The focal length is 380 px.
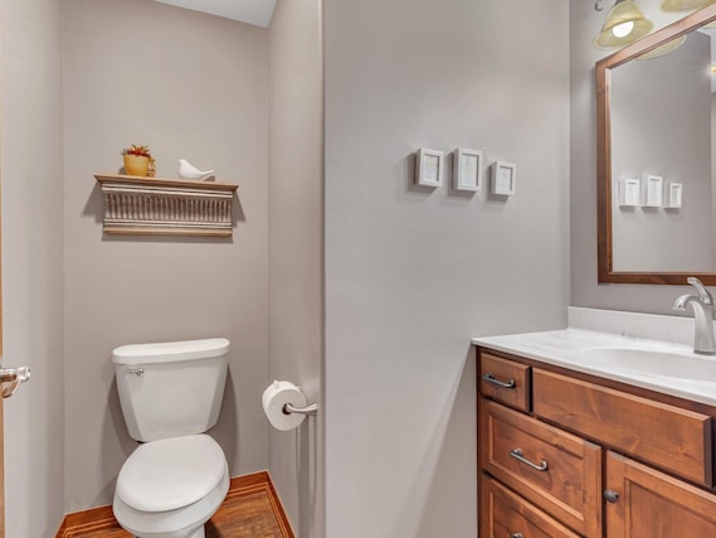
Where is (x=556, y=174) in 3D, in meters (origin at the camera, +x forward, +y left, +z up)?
(1.65, -0.85, 0.40)

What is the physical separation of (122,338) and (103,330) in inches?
3.5

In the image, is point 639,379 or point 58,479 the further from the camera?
point 58,479

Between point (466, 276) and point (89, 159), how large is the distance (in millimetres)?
1761

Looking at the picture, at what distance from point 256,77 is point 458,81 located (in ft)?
3.83

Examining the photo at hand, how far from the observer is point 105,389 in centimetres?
174

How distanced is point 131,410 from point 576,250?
2.07 meters

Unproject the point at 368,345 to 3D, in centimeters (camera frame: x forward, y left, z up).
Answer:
(125, -3, -25)

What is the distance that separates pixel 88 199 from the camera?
171cm

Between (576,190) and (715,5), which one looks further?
(576,190)

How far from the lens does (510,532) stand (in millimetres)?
1282

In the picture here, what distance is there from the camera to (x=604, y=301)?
1.57 m

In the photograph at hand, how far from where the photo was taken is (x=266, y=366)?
80.9 inches

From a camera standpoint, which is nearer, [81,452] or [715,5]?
[715,5]

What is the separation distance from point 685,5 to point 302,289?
5.43ft

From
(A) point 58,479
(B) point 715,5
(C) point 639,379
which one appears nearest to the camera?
(C) point 639,379

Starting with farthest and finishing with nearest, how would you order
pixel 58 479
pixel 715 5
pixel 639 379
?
pixel 58 479 > pixel 715 5 > pixel 639 379

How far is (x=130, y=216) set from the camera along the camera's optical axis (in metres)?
1.75

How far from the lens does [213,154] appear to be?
76.6 inches

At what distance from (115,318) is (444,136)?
1685mm

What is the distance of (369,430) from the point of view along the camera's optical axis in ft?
4.10

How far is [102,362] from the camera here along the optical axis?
174 centimetres

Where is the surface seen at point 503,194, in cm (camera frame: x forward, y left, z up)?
(148, -56, 29)
